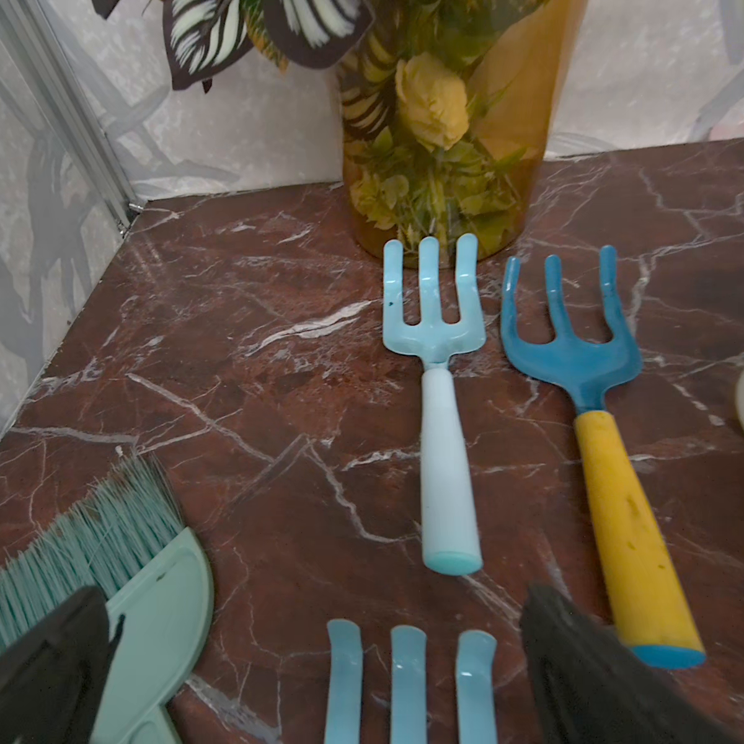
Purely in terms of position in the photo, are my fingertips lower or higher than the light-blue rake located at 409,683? higher
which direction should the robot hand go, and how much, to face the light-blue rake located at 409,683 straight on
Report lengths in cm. right by 4.0, down by 9.9
